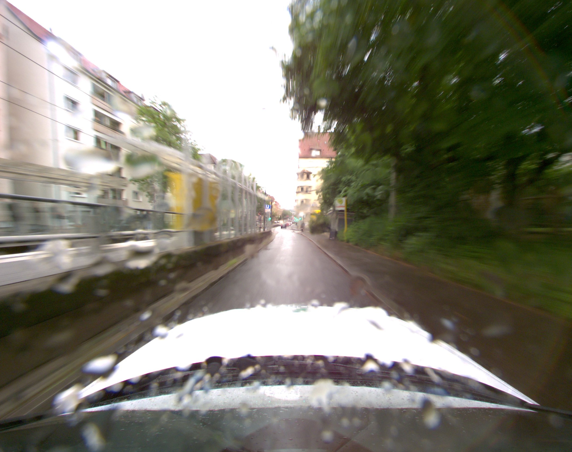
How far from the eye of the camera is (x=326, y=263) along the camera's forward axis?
319 inches

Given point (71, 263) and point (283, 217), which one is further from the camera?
point (283, 217)

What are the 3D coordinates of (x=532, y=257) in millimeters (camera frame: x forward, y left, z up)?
(4383, -4973, -659)

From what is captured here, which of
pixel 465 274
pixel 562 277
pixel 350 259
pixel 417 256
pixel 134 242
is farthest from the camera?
pixel 134 242

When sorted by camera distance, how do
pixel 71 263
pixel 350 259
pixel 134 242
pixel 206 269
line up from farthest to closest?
pixel 134 242, pixel 350 259, pixel 206 269, pixel 71 263

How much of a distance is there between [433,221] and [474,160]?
443cm

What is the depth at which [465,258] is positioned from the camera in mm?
5442

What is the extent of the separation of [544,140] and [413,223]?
5.16 m

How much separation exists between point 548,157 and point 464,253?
2013 centimetres

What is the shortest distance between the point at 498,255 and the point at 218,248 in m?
7.69

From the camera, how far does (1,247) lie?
8.62m

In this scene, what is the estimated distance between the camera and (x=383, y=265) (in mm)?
7262

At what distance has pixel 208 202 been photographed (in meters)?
6.77

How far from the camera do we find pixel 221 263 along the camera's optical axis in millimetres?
7679

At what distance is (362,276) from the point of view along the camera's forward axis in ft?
19.0

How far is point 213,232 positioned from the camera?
301 inches

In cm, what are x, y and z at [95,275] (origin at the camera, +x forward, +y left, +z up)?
(273, 249, -63)

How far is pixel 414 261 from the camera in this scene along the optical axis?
7180mm

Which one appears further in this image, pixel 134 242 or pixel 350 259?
pixel 134 242

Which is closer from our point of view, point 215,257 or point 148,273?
point 148,273

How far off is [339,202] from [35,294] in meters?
15.7

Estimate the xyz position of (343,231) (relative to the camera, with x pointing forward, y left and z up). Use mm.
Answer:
(17896, -4449, -529)

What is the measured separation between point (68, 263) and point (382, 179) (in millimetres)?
16909
